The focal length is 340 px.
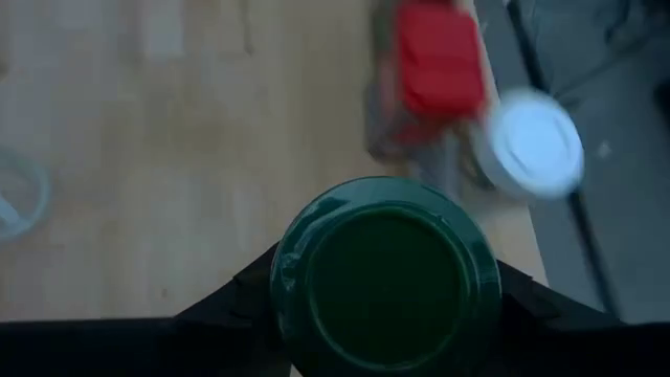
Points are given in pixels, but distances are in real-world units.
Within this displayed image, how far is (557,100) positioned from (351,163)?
5.189ft

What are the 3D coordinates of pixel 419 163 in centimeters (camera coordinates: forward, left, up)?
(22.8, -5.4, 1.8)

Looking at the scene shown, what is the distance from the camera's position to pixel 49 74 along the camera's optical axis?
0.36 metres

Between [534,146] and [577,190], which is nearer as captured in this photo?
[534,146]

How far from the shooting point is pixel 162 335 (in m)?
0.04

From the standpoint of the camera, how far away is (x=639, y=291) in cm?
131.4

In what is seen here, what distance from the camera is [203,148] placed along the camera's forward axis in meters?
0.37

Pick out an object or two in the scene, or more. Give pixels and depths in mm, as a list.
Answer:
- green-lidded jar (382, 274): 64 mm

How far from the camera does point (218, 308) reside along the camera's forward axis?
6.1 centimetres

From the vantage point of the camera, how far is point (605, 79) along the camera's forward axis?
1.54 metres

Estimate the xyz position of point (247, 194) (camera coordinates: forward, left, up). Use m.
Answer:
(0.371, 0.099, -0.004)

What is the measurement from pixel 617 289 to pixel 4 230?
5.695ft

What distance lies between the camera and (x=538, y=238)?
1291 millimetres

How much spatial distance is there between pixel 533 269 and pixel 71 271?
0.41 metres

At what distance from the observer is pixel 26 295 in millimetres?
311

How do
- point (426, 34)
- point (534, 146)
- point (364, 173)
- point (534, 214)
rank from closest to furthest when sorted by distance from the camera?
1. point (534, 146)
2. point (426, 34)
3. point (364, 173)
4. point (534, 214)

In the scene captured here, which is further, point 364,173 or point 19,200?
point 19,200

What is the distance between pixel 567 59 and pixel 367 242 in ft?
6.20
